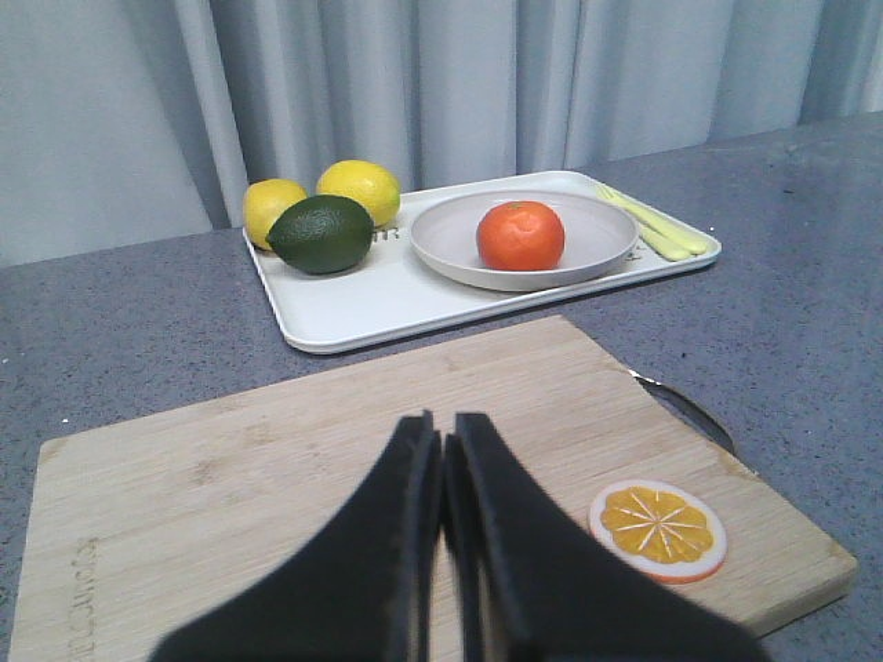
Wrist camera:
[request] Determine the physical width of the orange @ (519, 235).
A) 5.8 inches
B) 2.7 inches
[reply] B
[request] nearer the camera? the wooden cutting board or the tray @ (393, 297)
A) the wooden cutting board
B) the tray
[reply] A
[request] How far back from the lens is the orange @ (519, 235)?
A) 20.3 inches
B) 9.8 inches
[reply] A
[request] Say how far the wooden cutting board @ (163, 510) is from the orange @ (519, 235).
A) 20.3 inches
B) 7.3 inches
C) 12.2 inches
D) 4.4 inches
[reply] C
